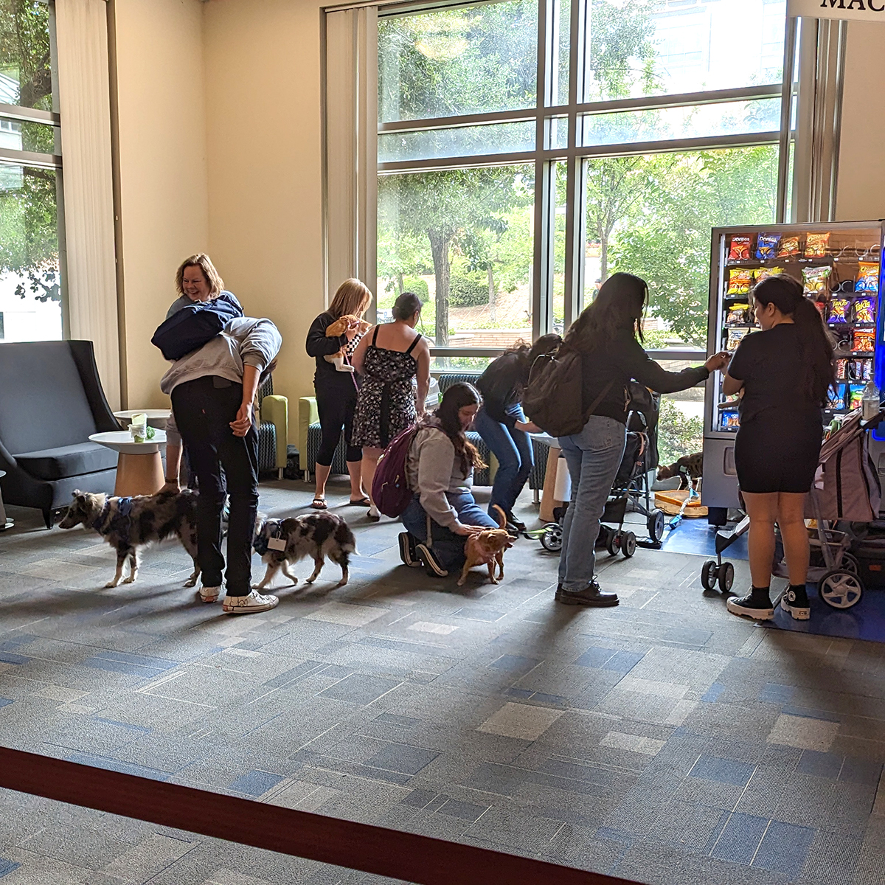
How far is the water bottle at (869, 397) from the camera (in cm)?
426.6
